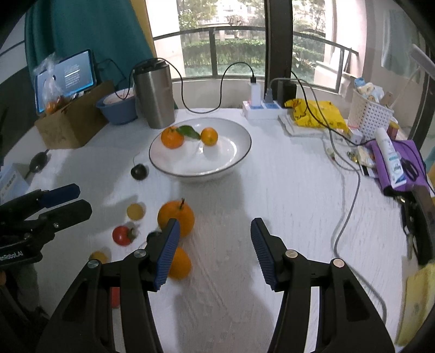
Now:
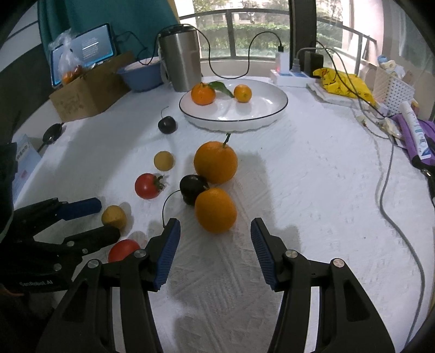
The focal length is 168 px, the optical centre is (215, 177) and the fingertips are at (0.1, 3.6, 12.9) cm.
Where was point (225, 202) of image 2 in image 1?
[181, 258]
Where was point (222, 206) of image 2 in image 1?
[180, 259]
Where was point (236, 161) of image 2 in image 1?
[192, 219]
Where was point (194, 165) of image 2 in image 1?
[158, 222]
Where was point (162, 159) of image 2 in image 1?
[133, 212]
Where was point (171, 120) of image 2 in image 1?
[142, 168]
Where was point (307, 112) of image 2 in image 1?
[274, 150]
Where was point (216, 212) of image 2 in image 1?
[176, 263]
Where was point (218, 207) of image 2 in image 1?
[177, 260]
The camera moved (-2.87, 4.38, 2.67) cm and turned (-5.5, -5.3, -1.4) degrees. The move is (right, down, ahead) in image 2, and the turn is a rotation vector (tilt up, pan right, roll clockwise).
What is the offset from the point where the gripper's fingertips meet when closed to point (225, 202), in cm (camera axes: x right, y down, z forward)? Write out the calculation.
Match in image 1: (181, 258)
Lens distortion: too large to triangulate
Depth by eye ≈ 12.8 cm
Right of the camera = (x - centre x) · depth / focal length = (225 - 215) · 12.8 / 168 = 0.8 cm
Down from the camera = (y - centre y) · depth / focal length = (202 - 177) · 12.8 / 168 = 1.9 cm
From the fingertips = (right, down, depth) - fingertips = (0.8, 1.9, 12.8) - (0.1, 3.6, 12.9) = (0.7, -1.7, -0.1) cm
If I closed now, would that point be between the fingertips? maybe
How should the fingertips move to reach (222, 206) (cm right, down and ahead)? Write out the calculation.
Match in image 1: (180, 259)
Lens distortion: too large to triangulate
Depth by eye ≈ 12.6 cm
Right of the camera = (x - centre x) · depth / focal length = (222 - 215) · 12.6 / 168 = 0.5 cm
Down from the camera = (y - centre y) · depth / focal length = (206 - 177) · 12.6 / 168 = 2.2 cm
From the fingertips = (right, down, depth) - fingertips = (0.5, 2.2, 12.6) - (0.1, 3.6, 12.9) = (0.4, -1.4, -0.3) cm
If I closed now, would that point be between the fingertips? maybe
